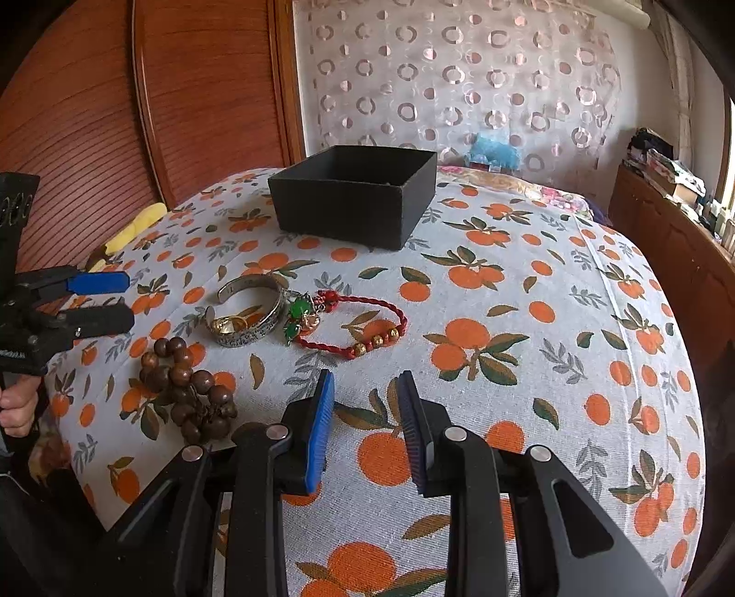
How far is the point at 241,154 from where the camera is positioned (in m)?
0.98

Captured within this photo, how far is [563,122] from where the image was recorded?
1218 mm

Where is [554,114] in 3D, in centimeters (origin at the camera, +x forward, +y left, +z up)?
(121.8, -125.1, 130.4)

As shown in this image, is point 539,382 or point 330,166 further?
point 330,166

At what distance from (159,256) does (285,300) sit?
20.9 centimetres

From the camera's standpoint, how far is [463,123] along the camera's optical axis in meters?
1.58

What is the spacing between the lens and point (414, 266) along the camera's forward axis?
8.36 inches

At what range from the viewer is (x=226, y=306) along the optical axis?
0.631ft

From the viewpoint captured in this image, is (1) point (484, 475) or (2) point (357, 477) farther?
(2) point (357, 477)

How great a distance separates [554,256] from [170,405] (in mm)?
325

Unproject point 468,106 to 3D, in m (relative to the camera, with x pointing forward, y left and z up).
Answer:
(1.478, -0.702, 1.397)

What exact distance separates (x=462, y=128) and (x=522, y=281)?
6.472 ft

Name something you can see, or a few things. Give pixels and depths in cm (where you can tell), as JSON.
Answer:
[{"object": "gold ring", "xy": [228, 323]}, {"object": "silver bangle", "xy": [257, 326]}, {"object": "green pendant", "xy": [299, 310], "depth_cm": 17.2}, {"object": "black open box", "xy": [340, 211], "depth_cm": 22.2}, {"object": "red cord bracelet", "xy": [400, 317]}, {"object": "brown wooden bead bracelet", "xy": [189, 386]}]

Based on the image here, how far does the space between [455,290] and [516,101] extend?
6.616 ft

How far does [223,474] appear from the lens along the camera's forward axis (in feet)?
0.20

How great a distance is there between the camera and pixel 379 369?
15.0cm

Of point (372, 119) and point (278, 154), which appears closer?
point (278, 154)

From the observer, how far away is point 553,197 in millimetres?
1026
